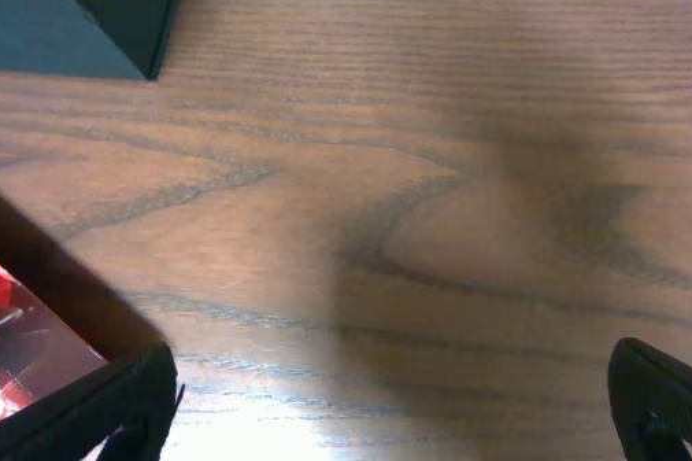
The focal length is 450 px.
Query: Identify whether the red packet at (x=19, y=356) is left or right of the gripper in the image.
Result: left
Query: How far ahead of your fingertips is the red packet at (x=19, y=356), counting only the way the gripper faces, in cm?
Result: 3.4
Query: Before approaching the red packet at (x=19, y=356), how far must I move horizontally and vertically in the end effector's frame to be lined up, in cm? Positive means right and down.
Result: -11.4, 2.7
